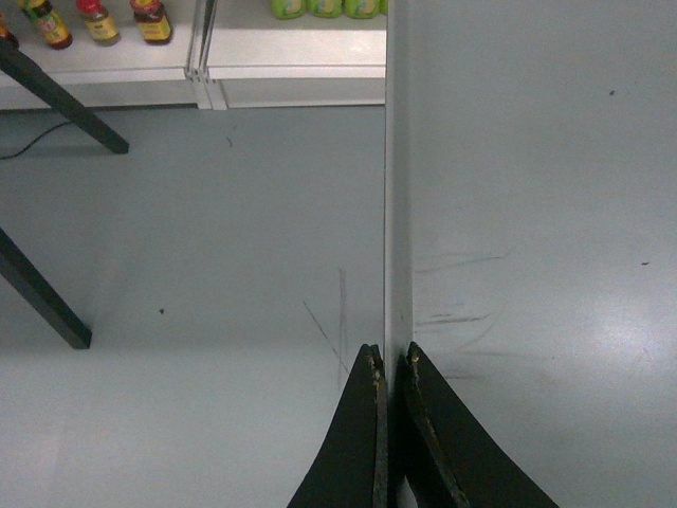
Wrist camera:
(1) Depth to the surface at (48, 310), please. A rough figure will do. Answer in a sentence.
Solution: The depth at the surface at (48, 310) is 33 in.
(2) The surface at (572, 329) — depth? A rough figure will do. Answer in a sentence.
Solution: Along the camera's viewing axis, the surface at (572, 329) is 4 in out.
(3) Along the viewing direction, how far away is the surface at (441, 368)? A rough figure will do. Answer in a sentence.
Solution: In camera coordinates, the surface at (441, 368) has a depth of 4 in.
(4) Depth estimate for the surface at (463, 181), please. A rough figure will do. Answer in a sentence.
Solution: The depth at the surface at (463, 181) is 5 in.
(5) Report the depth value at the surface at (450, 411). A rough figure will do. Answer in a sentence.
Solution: The surface at (450, 411) sits 3 in from the camera.
